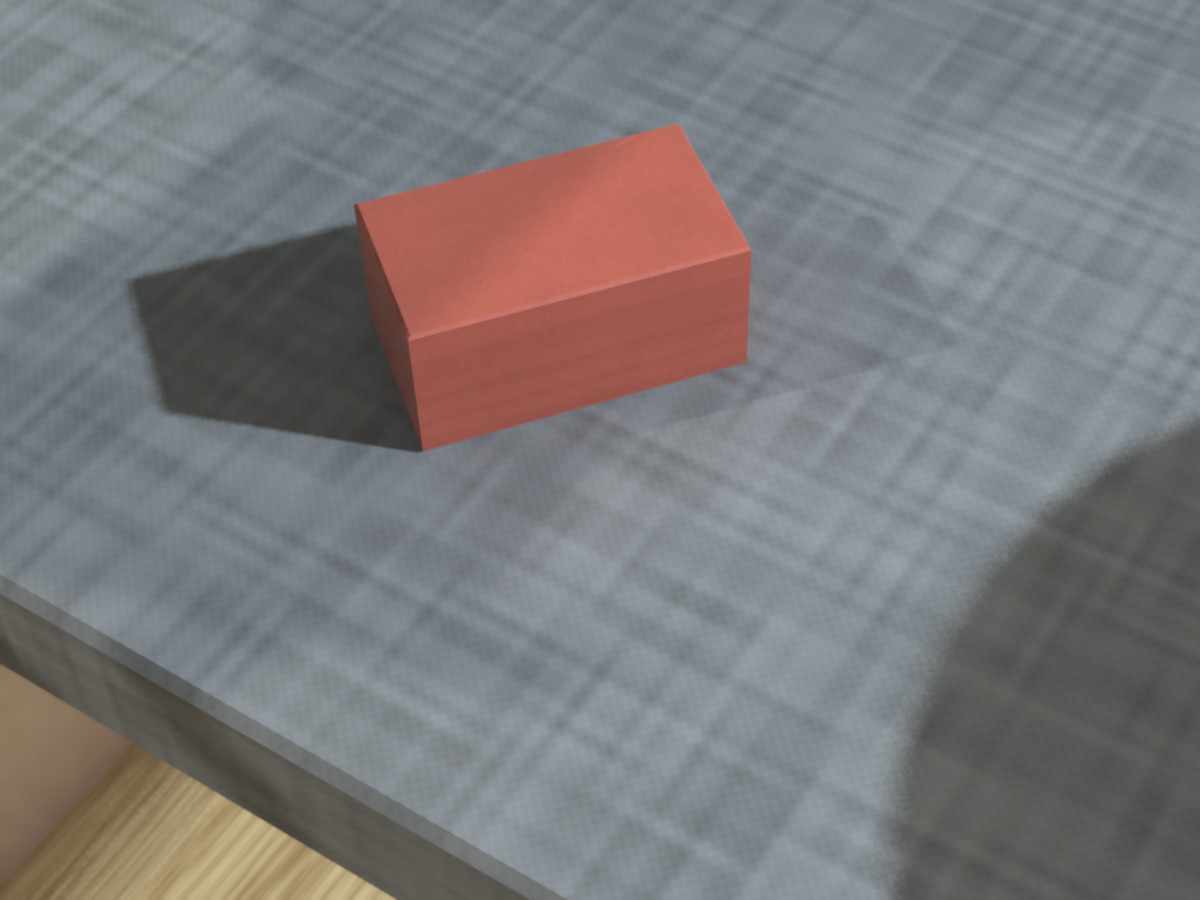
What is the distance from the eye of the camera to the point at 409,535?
0.333 meters

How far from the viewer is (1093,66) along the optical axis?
40.5cm

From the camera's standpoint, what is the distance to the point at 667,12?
0.419m

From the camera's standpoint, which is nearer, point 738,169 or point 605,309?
point 605,309

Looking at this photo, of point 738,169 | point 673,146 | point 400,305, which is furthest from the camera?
point 738,169

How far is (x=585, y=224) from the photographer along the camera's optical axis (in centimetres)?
33.9

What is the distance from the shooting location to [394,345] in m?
0.342

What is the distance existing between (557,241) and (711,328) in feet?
0.099

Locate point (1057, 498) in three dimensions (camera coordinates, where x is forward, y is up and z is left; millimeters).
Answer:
(335, -8, -74)

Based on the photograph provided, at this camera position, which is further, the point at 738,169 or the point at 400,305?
the point at 738,169

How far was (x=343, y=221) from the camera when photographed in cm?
38.1

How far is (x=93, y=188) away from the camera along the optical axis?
38.9 centimetres

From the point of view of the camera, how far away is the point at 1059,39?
16.16 inches

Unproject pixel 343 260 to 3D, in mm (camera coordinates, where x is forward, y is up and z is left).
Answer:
(375, 34, 46)

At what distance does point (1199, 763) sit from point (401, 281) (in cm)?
14.2

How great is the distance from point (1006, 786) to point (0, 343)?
18.7 centimetres

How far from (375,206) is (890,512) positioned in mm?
98

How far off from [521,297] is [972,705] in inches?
3.70

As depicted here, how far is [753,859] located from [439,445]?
0.091m

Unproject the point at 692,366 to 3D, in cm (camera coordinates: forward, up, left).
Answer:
(35.1, 1.4, -1.6)

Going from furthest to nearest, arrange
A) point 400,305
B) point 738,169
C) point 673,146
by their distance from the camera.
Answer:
point 738,169 > point 673,146 > point 400,305

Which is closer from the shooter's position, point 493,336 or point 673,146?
point 493,336

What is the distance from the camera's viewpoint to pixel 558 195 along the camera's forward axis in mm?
344
